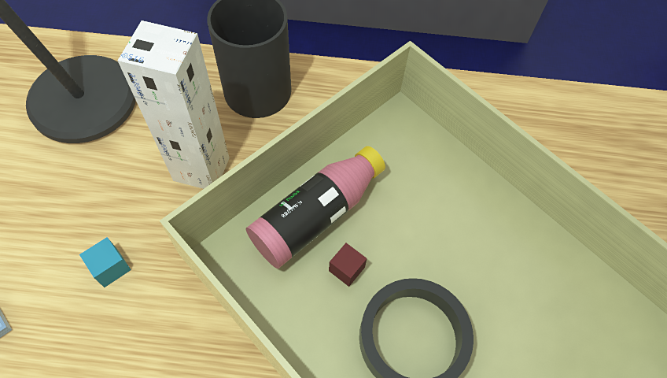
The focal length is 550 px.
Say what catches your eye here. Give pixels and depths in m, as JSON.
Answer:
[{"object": "cube", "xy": [347, 264], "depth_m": 0.488}, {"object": "box", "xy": [176, 101], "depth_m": 0.422}, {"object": "bottle", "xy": [314, 206], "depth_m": 0.490}, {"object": "mug", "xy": [255, 65], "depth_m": 0.519}]

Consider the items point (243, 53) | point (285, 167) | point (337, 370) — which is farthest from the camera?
point (285, 167)

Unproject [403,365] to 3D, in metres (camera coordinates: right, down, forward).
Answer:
(0.060, 0.151, 0.471)

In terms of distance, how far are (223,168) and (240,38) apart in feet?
0.465

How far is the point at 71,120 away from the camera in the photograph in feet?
1.843

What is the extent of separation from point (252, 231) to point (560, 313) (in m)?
0.289

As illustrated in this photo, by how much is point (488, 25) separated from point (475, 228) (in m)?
1.317

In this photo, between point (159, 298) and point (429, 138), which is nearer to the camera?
point (159, 298)

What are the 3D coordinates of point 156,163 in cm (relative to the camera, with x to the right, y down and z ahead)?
(-18.1, -2.6, 56.2)

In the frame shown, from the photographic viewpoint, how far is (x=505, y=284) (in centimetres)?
50.9

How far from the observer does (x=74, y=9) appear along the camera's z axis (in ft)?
5.728

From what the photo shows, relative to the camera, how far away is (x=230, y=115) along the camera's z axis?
59.3cm

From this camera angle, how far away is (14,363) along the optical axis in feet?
1.524

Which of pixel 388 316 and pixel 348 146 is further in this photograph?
pixel 348 146

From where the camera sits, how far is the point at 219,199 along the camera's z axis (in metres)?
0.486

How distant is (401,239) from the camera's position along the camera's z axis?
527 millimetres

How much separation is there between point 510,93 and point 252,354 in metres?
0.398

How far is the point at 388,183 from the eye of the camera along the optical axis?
0.556 meters
